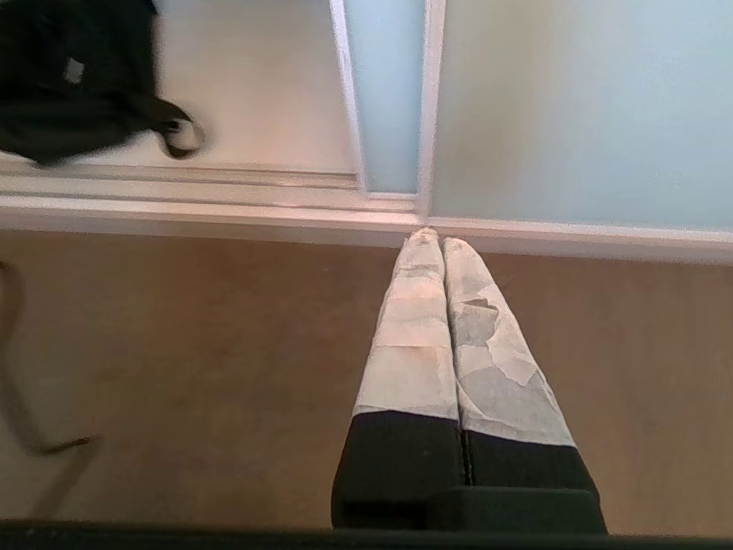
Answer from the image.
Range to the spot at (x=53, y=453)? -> Around 767 mm.
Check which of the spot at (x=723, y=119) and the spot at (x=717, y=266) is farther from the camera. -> The spot at (x=717, y=266).
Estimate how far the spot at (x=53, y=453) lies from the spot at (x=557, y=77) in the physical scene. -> Around 875 mm.
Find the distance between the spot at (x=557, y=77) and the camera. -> Around 524 mm.
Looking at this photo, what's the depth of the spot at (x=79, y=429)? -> Around 781 mm.
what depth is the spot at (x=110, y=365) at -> Around 820 mm.
